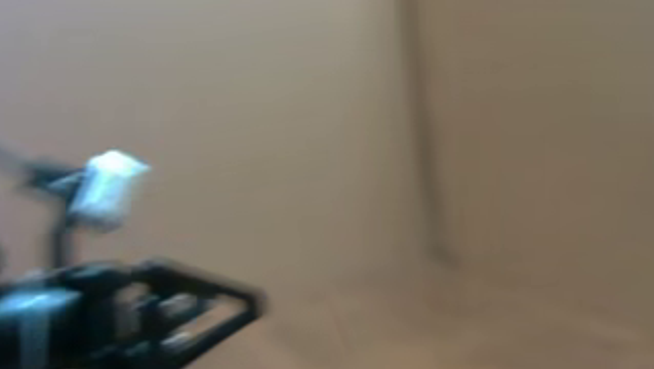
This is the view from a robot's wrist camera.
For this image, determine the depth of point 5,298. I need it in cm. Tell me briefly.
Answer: The estimated depth of point 5,298 from the camera is 39 cm.
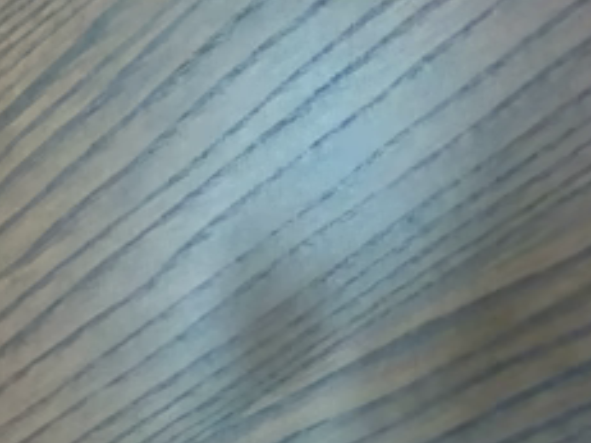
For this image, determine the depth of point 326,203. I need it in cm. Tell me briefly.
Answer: The estimated depth of point 326,203 from the camera is 23 cm.
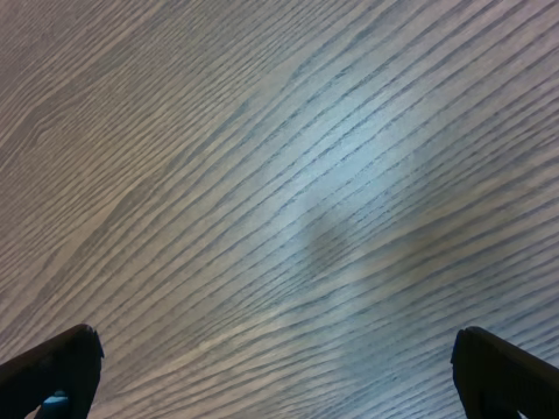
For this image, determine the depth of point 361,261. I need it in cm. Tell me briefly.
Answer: The estimated depth of point 361,261 from the camera is 23 cm.
